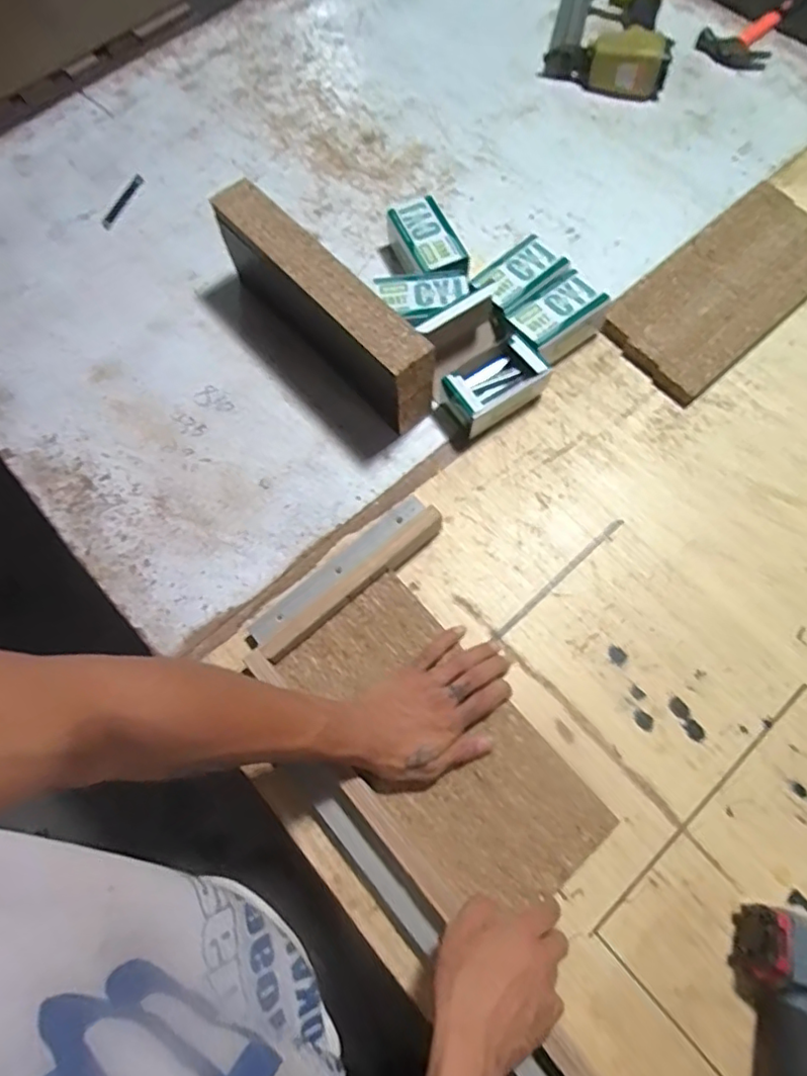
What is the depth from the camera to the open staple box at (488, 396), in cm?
67.9
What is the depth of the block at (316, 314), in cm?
67.0
